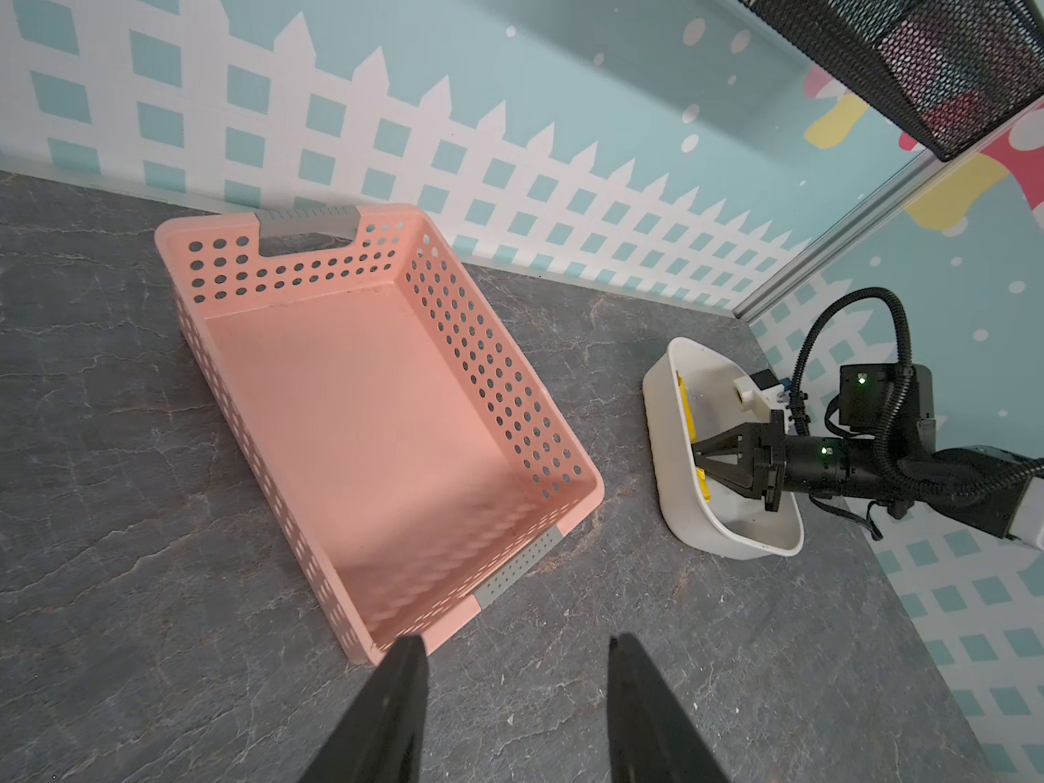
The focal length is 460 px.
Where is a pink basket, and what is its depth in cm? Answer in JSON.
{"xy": [360, 429], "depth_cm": 37.8}
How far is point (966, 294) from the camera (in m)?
0.647
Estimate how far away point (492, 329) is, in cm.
40.2
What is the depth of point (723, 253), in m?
0.746
